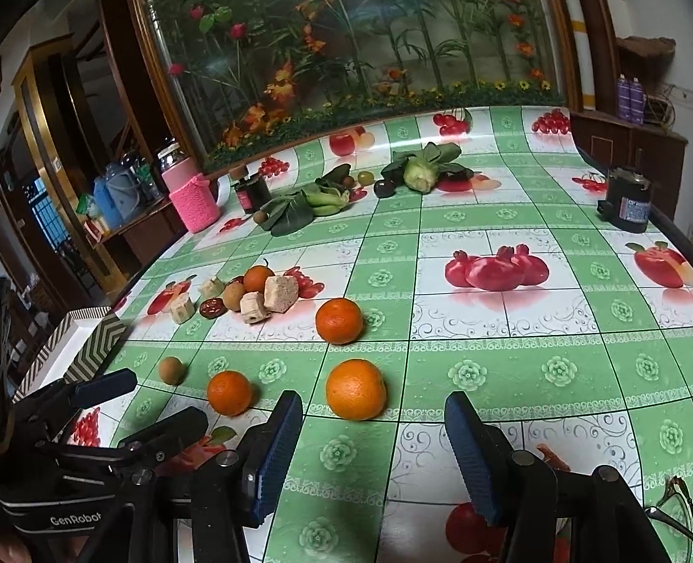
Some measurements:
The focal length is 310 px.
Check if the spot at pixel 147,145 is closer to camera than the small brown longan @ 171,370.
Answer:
No
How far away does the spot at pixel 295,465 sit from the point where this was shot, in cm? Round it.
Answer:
Roughly 15 cm from the viewpoint.
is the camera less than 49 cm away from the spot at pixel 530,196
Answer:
Yes
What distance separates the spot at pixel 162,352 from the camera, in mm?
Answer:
It's about 278 mm away.
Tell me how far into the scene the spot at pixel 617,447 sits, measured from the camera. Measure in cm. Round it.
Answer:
9 cm.
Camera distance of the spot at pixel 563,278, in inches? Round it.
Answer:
Around 8 in.
